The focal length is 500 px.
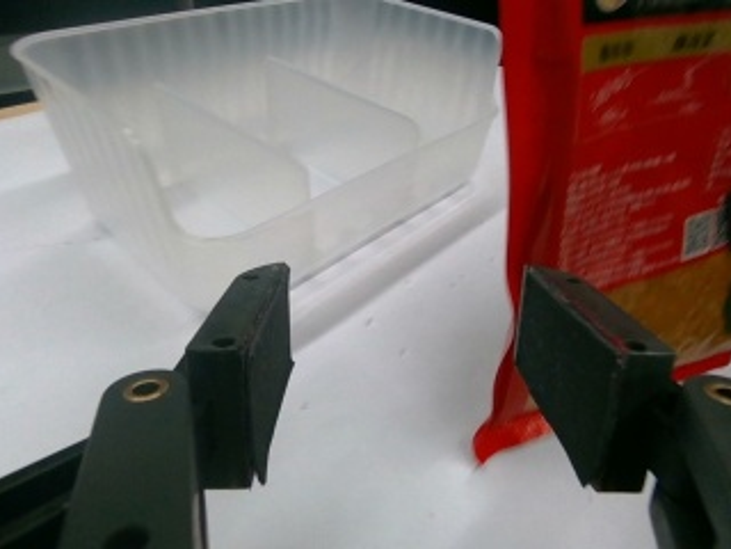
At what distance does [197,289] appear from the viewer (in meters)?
0.212

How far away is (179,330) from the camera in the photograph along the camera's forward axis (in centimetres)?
22.1

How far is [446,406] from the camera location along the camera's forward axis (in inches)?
8.00

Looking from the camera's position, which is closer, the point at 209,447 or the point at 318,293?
the point at 209,447

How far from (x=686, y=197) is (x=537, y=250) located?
0.169 ft

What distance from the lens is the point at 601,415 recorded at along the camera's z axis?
0.073 meters

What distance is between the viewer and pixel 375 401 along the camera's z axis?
0.202 m

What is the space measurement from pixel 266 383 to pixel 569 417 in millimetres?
50

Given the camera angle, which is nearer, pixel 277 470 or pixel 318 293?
pixel 277 470

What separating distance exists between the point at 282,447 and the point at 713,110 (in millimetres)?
175

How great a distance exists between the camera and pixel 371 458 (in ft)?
0.601

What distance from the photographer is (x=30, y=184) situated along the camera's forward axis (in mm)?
298

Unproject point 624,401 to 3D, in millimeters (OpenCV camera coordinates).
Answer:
(36, 18, 70)

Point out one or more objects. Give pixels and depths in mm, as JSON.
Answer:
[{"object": "pouch", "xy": [661, 172], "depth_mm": 143}, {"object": "container", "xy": [261, 147], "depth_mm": 225}]

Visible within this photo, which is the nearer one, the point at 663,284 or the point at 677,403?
the point at 677,403

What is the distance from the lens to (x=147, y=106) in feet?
0.910

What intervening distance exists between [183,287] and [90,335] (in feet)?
0.152

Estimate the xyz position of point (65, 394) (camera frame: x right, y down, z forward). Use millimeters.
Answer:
(-118, 47, 192)
